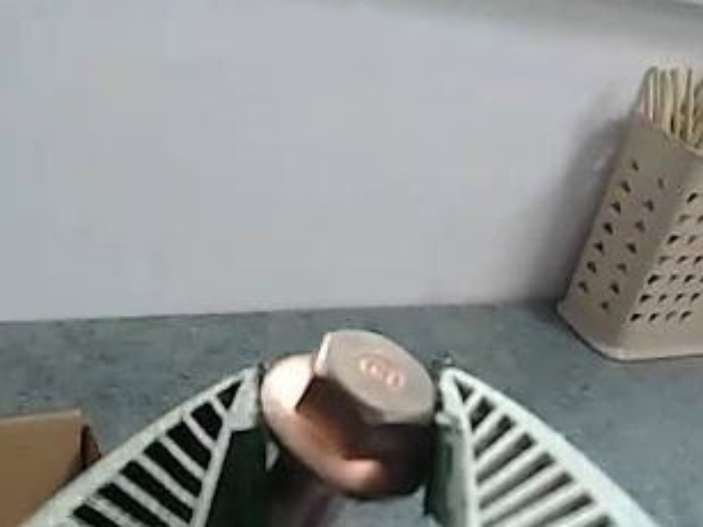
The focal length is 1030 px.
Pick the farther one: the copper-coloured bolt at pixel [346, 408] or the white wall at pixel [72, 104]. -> The white wall
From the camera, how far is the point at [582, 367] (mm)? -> Around 686 mm
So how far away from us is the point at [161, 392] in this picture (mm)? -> Around 542 mm
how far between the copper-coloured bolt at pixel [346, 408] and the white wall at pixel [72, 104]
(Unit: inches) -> Around 16.7 in
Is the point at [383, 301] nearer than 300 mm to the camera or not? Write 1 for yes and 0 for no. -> 0
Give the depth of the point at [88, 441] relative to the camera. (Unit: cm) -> Around 43.0 cm
